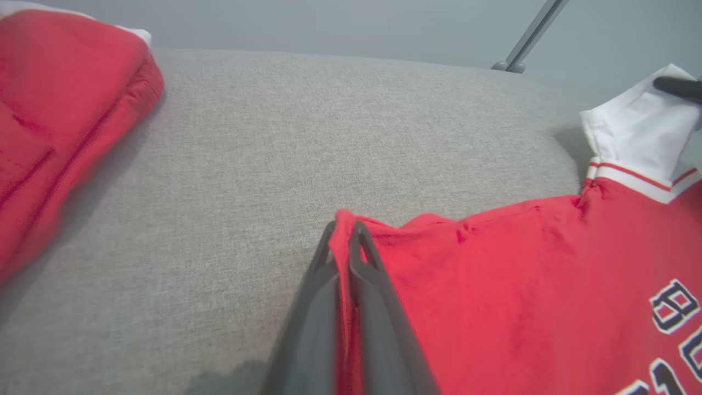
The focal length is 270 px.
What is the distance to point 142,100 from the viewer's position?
0.147m

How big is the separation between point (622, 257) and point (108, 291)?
0.942 feet

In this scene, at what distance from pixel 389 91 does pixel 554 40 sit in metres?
0.694

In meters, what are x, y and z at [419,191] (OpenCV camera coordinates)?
(0.045, 0.000, 0.175)

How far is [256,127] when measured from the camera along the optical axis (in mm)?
178

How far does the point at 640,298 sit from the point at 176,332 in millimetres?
255

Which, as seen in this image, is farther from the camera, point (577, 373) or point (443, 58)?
point (443, 58)

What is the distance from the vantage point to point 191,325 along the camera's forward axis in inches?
4.28

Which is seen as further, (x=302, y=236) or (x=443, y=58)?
(x=443, y=58)

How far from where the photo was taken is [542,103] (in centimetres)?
30.3

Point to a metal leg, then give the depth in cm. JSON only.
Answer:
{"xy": [529, 38], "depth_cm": 62.7}

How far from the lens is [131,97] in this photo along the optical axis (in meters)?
0.137

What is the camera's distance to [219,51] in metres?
0.221

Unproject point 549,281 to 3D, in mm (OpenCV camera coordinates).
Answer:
(113, 51, 151)

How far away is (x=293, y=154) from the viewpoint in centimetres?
17.0

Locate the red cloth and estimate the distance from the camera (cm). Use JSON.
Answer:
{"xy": [521, 285], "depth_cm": 14.7}

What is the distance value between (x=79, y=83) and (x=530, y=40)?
0.820 meters

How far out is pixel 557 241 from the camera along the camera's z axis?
16.8cm

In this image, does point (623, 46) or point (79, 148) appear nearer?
point (79, 148)
